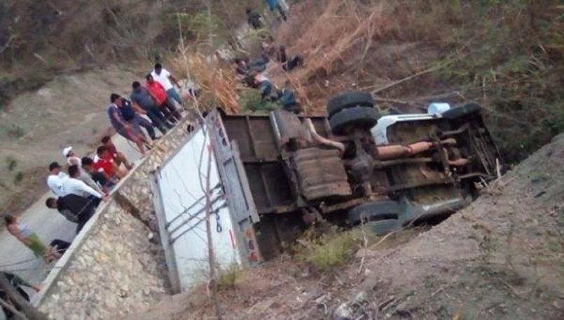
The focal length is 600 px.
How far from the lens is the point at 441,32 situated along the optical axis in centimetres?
1075

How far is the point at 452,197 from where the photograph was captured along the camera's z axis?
7457 millimetres

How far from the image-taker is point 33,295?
23.1 feet

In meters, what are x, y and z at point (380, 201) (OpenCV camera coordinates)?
(1.03, 0.44, 6.26)

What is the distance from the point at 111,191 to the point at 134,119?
1.81 metres

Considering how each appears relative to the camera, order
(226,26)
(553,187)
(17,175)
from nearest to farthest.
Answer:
(553,187), (17,175), (226,26)

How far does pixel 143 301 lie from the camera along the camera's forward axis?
7734 mm

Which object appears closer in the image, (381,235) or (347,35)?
(381,235)

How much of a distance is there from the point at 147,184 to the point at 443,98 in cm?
482

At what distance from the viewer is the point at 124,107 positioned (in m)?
10.1

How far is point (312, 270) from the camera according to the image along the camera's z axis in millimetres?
4984

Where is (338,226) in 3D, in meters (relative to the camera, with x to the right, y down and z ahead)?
(0.60, 0.70, 6.33)

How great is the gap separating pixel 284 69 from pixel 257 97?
119 inches

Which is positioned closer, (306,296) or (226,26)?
(306,296)

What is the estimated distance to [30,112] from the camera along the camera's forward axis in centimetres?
1712

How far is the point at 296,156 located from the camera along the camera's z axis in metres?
6.19

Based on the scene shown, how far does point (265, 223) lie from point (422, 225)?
173 centimetres

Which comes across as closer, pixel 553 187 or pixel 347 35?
pixel 553 187

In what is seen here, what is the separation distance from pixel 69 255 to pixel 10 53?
634 inches

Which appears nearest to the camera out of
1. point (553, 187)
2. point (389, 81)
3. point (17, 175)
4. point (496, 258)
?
point (496, 258)

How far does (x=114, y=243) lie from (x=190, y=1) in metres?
15.0

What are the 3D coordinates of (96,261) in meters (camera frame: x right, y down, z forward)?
(-2.41, 1.31, 7.74)

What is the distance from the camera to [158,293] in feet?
25.8
